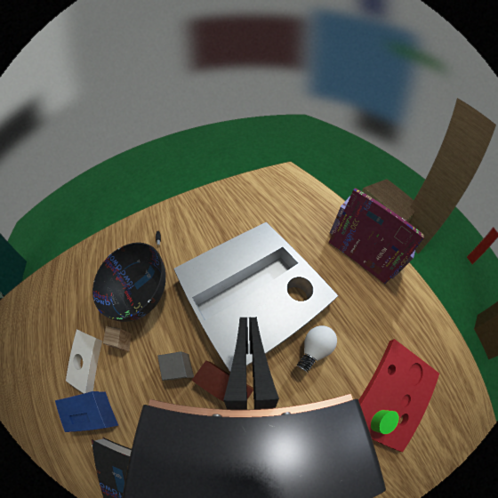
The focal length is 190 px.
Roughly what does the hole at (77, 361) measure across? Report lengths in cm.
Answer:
2.4
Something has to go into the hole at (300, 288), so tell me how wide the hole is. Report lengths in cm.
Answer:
3.3
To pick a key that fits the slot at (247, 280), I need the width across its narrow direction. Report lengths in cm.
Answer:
3.3
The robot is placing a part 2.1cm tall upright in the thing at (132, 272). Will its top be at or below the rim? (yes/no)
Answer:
Yes.
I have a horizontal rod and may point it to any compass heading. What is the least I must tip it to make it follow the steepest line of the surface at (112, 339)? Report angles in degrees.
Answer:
0
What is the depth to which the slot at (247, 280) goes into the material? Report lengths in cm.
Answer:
2.5
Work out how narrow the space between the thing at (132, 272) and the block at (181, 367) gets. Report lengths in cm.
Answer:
4.9
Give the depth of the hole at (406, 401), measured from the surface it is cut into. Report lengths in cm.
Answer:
0.4
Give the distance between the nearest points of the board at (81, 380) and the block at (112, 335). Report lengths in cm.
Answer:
2.7
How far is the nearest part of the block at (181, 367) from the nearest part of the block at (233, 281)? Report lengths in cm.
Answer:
3.4
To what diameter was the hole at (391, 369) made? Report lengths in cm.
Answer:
1.5
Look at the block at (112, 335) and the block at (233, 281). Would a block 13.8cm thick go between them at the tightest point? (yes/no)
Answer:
No.
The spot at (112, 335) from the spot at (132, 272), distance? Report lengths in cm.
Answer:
10.5
